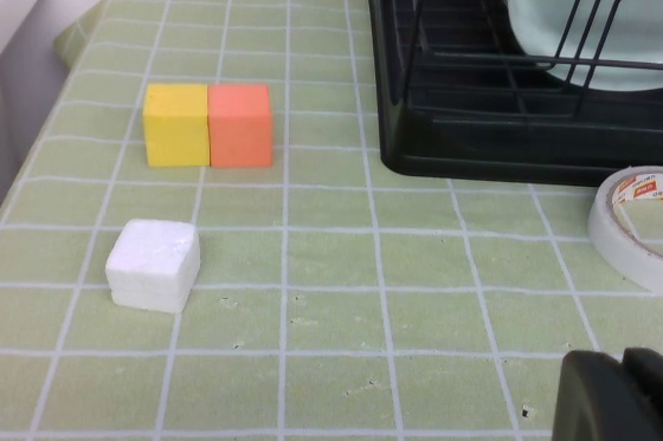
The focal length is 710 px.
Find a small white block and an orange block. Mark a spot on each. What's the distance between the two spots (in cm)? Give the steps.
Small white block: pixel (153, 264), depth ~ 33.1 cm
Orange block: pixel (240, 124), depth ~ 42.0 cm
Offset in the image plane ~ 8.2 cm
Depth offset = 42.0 - 33.1 = 8.9 cm
Distance = sqrt(offset in the image plane**2 + depth offset**2) = sqrt(8.2**2 + 8.9**2) = 12.1 cm
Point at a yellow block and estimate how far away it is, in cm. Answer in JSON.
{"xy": [176, 124], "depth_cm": 41.7}
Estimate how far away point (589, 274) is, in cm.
38.4
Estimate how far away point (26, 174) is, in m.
0.425
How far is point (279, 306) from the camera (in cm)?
35.2
